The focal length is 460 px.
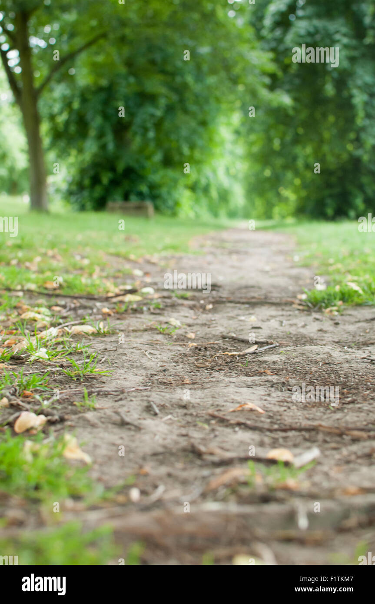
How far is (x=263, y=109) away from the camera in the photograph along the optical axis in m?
15.3

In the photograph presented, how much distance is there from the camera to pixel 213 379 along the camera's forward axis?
2.27 metres

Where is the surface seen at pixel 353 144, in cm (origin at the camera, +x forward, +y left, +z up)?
(1700, -612, 581)

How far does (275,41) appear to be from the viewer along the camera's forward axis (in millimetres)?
16578

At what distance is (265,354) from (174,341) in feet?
1.98

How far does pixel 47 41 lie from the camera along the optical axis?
1290 cm

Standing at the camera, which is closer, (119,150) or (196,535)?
(196,535)

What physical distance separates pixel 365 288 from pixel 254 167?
17.3 metres

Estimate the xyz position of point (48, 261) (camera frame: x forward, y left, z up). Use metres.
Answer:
(5.43, 1.64, 0.48)

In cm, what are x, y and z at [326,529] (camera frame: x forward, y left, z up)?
(118, -36, -58)

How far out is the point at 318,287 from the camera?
14.1 ft

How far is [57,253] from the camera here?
593cm

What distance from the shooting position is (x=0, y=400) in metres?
1.90

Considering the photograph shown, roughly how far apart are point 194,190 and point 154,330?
68.0 feet

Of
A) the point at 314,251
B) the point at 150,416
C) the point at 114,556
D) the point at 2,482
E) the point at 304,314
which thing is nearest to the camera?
the point at 114,556

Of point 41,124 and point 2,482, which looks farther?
point 41,124

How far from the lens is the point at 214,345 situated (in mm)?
2824

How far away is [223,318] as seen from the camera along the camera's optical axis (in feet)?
11.6

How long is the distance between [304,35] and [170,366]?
15.7 meters

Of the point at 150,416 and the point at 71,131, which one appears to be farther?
the point at 71,131

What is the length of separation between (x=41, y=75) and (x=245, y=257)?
12179 millimetres

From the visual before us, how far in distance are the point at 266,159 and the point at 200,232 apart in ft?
25.7

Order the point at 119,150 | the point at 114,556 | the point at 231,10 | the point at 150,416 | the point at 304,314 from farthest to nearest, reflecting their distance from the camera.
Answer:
the point at 119,150 > the point at 231,10 > the point at 304,314 > the point at 150,416 > the point at 114,556
